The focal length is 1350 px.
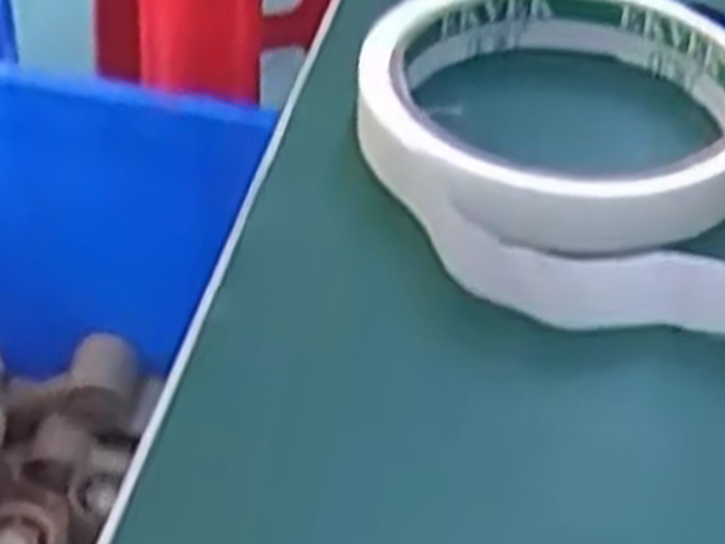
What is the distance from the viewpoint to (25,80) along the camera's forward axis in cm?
98.6

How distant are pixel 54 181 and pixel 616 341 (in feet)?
2.58

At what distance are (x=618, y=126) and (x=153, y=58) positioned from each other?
955mm

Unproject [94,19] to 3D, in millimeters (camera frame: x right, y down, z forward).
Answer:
(-246, -232, 1277)

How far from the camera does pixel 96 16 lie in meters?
1.27

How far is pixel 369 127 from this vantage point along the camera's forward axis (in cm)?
28.5

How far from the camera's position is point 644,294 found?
25.6 centimetres

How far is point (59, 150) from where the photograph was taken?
0.99 m

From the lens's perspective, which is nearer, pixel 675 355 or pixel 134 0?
pixel 675 355

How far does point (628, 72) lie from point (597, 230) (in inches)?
3.01

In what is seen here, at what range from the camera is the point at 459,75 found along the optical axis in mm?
329

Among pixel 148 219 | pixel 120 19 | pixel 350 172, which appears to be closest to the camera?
pixel 350 172

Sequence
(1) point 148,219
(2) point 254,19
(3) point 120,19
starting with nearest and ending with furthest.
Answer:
(1) point 148,219 < (2) point 254,19 < (3) point 120,19

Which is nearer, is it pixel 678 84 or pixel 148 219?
pixel 678 84

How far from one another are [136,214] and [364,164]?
711 millimetres

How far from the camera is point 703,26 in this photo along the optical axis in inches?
12.43

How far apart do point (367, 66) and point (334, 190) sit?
30 mm

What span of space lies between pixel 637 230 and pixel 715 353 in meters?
0.03

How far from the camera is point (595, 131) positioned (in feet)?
1.09

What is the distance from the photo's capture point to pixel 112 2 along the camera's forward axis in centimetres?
122.7

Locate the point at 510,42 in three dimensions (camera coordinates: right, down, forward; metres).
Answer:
(0.038, -0.058, 0.342)

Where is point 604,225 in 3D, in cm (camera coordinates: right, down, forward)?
(5.0, -1.0, 27.4)

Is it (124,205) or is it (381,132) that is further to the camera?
(124,205)
